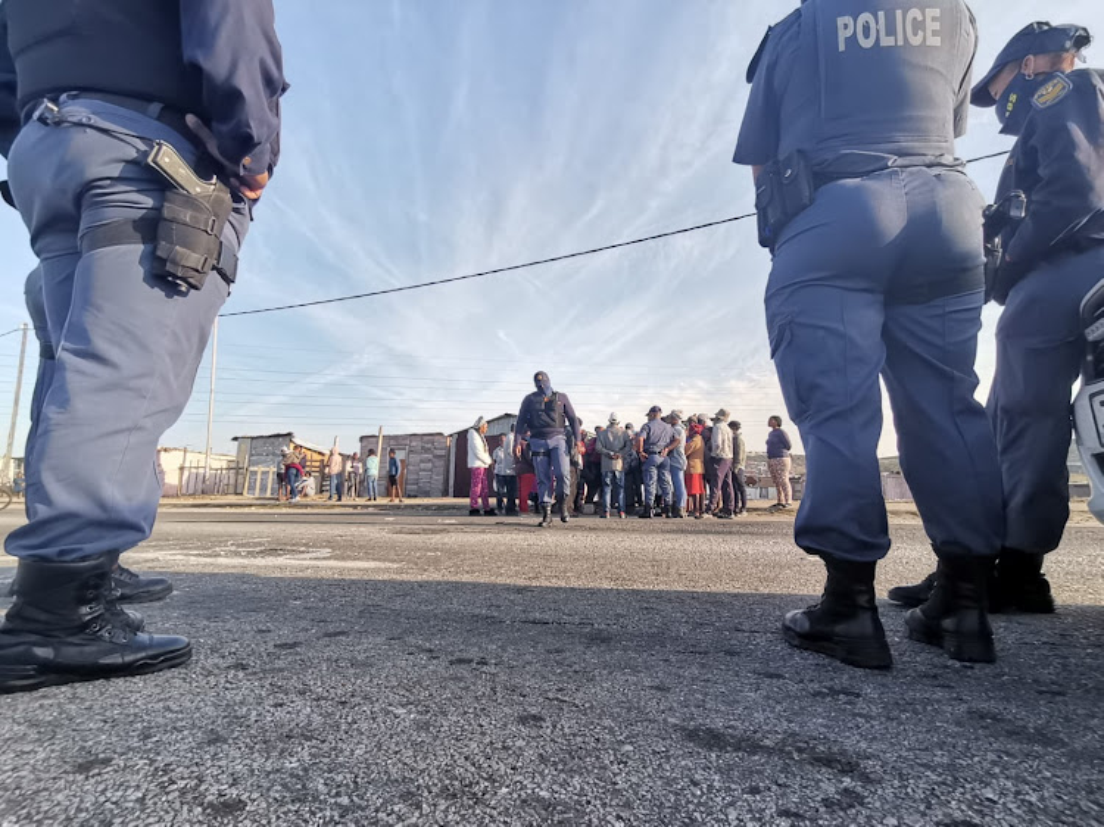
### Please tell me the depth of the baseball cap on man at [1031, 46] as seen from the camera. Round it.
5 feet

### Tell me the distance from the viewpoint to the black leather boot at [109, 608]. Round it.
3 feet

